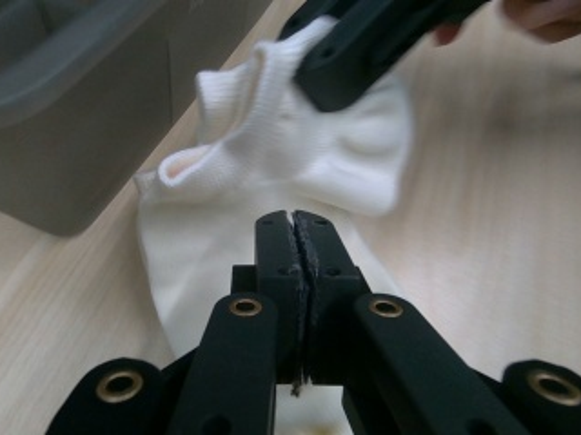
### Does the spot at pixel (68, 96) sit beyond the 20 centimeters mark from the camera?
no

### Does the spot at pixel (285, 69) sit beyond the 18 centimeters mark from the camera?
no

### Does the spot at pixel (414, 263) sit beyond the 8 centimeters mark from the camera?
yes

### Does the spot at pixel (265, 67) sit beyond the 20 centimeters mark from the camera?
no

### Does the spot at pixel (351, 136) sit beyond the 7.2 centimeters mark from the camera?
yes

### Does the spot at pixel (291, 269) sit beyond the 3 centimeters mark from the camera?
yes

